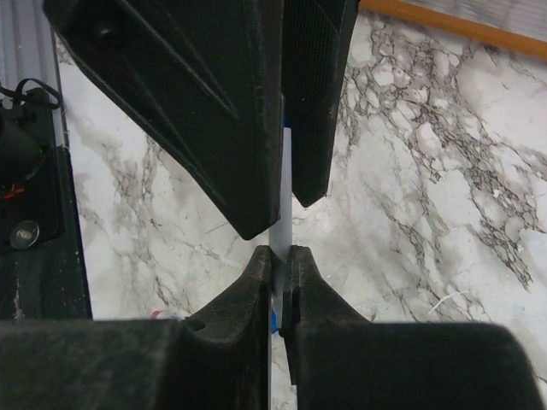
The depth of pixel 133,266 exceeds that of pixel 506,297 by 7 cm.
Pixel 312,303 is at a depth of 9 cm.
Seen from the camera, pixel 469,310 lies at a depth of 30 cm.
